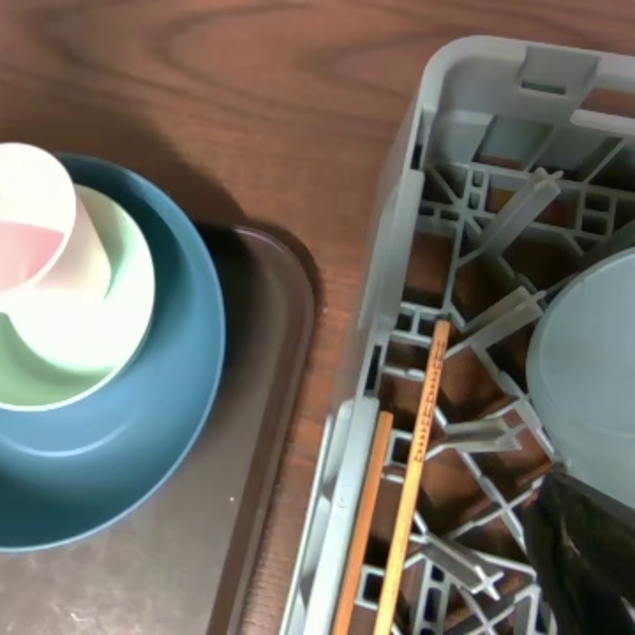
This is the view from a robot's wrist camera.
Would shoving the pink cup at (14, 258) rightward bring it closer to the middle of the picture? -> Yes.
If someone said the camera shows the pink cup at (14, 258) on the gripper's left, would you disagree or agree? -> Agree.
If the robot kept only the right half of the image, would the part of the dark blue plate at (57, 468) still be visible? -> No.
